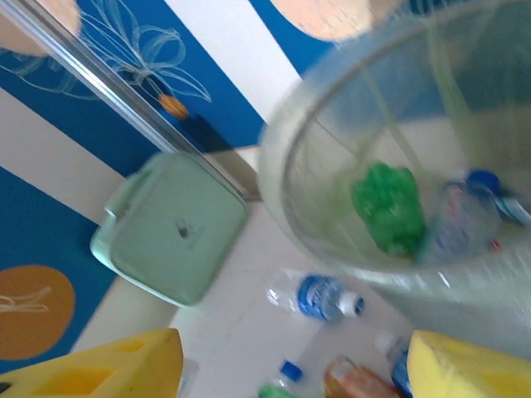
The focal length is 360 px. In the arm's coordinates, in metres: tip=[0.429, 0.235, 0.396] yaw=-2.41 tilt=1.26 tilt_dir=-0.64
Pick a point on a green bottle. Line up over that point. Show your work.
Green bottle: at (390, 205)
Where the gripper would land: below the picture
Error right in the picture ≈ -0.001 m
Error up in the picture ≈ 0.193 m
Picture right, in the arm's axes = (cos(yaw), sin(yaw)) = (cos(-2.41), sin(-2.41)) = (-0.744, -0.668)
Picture up, in the arm's axes = (-sin(yaw), cos(yaw)) = (0.668, -0.744)
Move = error right * picture right + error up * picture up = -0.001 * (-0.744, -0.668) + 0.193 * (0.668, -0.744) = (0.130, -0.143) m
Target = tip + move = (0.429, 0.235) + (0.130, -0.143) = (0.559, 0.092) m
Distance to move = sqrt(0.130^2 + (-0.143)^2) = 0.193 m
Already lined up (within 0.02 m)? 0.193 >= 0.02, so no
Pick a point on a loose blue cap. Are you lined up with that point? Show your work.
Loose blue cap: at (291, 370)
Where the gripper would land: below the picture
Error right in the picture ≈ -0.221 m
Error up in the picture ≈ 0.139 m
Picture right, in the arm's axes = (cos(yaw), sin(yaw)) = (cos(-2.41), sin(-2.41)) = (-0.744, -0.668)
Picture up, in the arm's axes = (-sin(yaw), cos(yaw)) = (0.668, -0.744)
Move = error right * picture right + error up * picture up = -0.221 * (-0.744, -0.668) + 0.139 * (0.668, -0.744) = (0.257, 0.044) m
Target = tip + move = (0.429, 0.235) + (0.257, 0.044) = (0.686, 0.279) m
Distance to move = sqrt(0.257^2 + 0.044^2) = 0.261 m
Lined up (within 0.02 m)? 0.261 >= 0.02, so no
